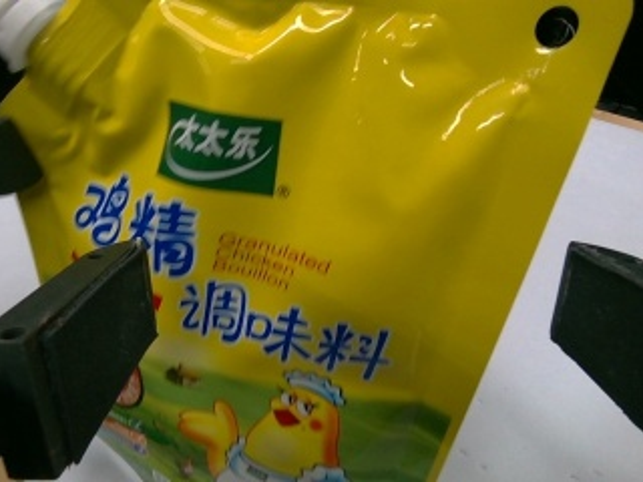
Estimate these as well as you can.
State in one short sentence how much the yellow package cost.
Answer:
The photo doesn't show what the package cost, so I can't tell.
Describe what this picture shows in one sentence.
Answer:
A yellow pouch of granulated chicken bouillon with Chinese lettering, a white cap and a cartoon chicken is seen close up over a white surface, with black gripper fingers at the left and right edges.
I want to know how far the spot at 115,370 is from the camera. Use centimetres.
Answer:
It's roughly 7.5 cm from the lens.
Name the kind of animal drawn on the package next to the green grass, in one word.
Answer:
Chicken
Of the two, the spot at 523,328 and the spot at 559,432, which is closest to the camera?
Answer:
The spot at 559,432 is nearer.
